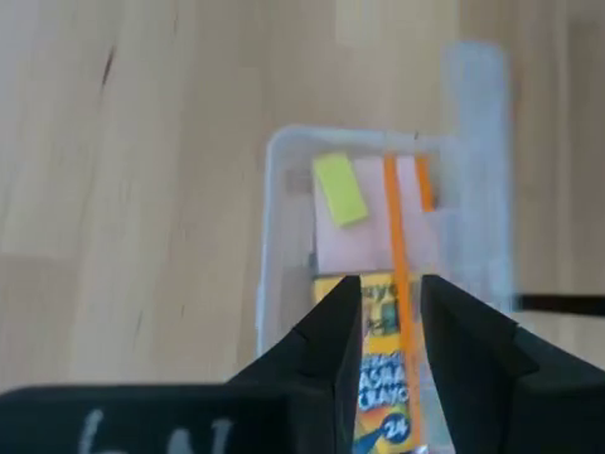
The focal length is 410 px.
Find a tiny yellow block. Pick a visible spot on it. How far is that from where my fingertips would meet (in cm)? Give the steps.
Where the fingertips would meet: at (395, 296), depth ≈ 10.9 cm
Tiny yellow block: at (335, 175), depth ≈ 26.5 cm
Forward = object depth − fingertip depth = 26.5 − 10.9 = 15.6 cm
Right of the fingertips ≈ -2.4 cm
Down from the fingertips ≈ -5.1 cm
Straight-line distance = √(forward² + right² + down²) = √(15.6² + (-2.4)² + (-5.1)²) = 16.6 cm
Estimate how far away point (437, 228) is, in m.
0.281
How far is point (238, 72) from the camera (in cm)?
27.2
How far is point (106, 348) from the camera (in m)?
0.237
